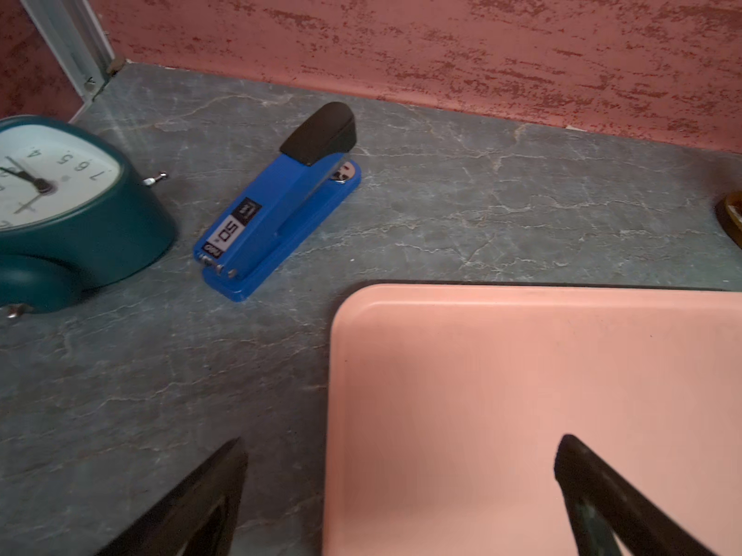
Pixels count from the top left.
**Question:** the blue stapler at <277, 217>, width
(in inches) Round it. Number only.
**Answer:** 2

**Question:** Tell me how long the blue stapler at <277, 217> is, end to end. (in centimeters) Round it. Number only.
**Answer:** 15

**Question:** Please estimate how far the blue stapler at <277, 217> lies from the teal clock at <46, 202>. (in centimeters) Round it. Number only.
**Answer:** 11

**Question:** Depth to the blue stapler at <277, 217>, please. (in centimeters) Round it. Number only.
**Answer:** 20

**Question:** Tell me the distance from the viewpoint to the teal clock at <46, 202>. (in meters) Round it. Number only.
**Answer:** 0.16

